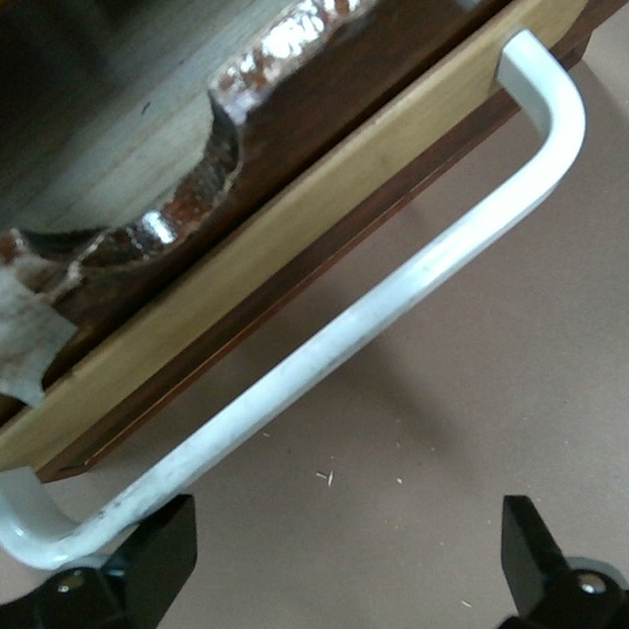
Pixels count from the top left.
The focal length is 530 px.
**Estimate the straight-line distance from the gripper tips to the handle. Answer in inches.**
3.5 inches

